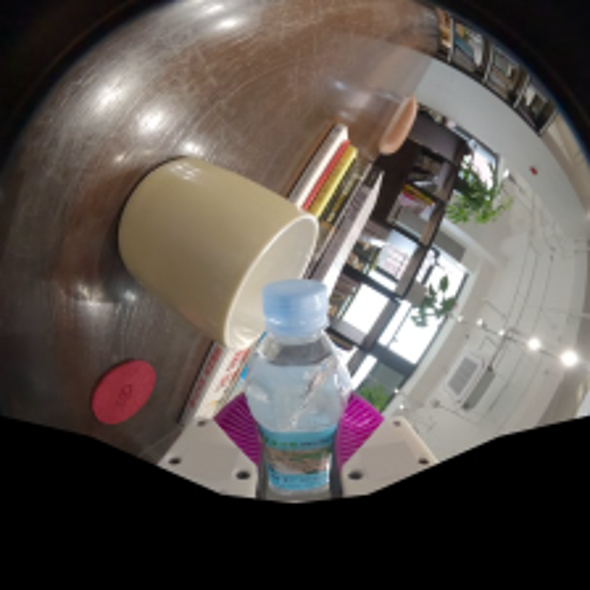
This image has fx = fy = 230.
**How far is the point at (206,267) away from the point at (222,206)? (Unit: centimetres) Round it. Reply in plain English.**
distance from the point at (206,267) to the point at (222,206) is roughly 3 centimetres

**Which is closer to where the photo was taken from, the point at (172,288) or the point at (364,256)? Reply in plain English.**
Comparing the point at (172,288) and the point at (364,256), the smaller distance from the camera belongs to the point at (172,288).

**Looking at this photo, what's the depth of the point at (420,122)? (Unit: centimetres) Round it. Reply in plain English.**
The point at (420,122) appears at a camera distance of 129 centimetres.

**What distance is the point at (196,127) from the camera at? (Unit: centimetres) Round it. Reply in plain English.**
The estimated depth of the point at (196,127) from the camera is 10 centimetres.

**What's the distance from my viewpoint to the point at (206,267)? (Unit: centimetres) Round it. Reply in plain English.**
In camera coordinates, the point at (206,267) has a depth of 8 centimetres.

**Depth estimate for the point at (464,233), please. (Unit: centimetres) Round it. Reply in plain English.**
Relative to the camera, the point at (464,233) sits at a depth of 421 centimetres.

